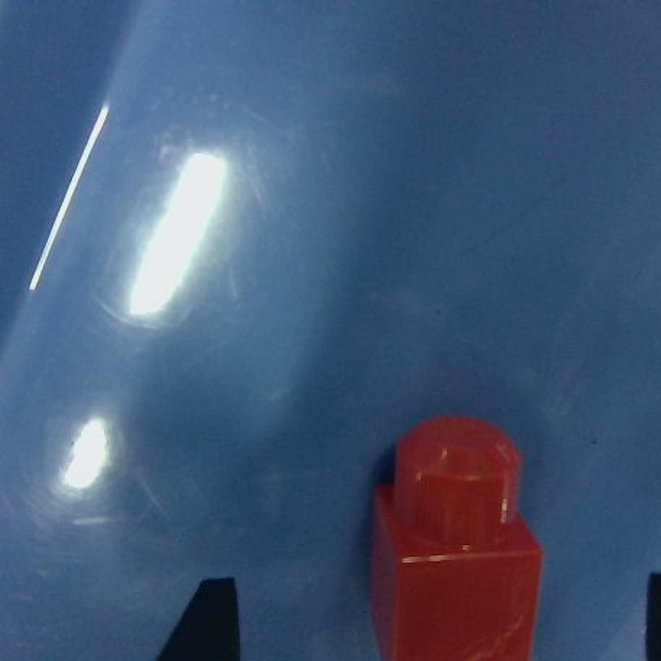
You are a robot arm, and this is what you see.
Pointing the TCP at the red block at (x=456, y=577) means moving it in the image up.
